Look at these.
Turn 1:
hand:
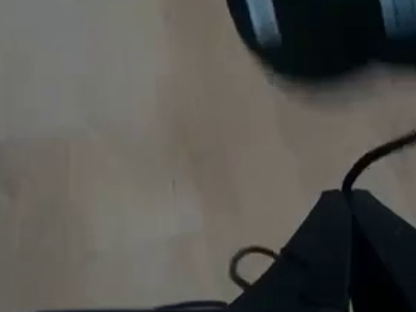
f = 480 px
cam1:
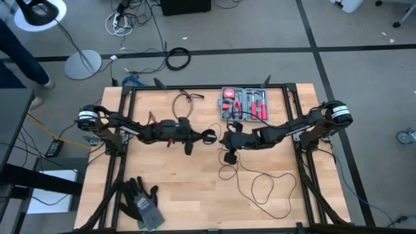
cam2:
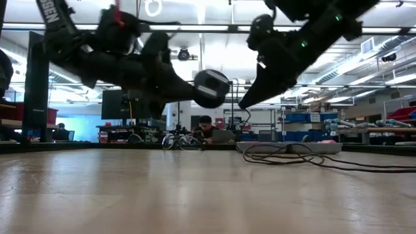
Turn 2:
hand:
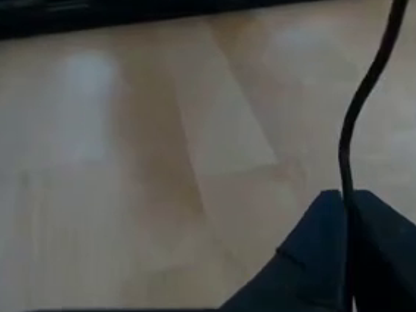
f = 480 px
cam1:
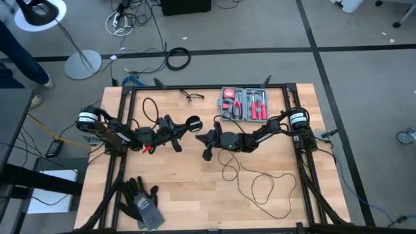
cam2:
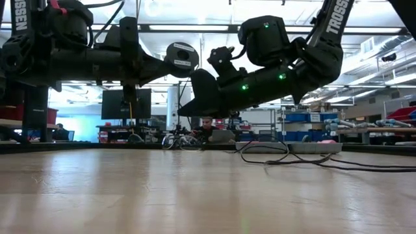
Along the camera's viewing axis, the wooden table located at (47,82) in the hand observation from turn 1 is 240 mm out.
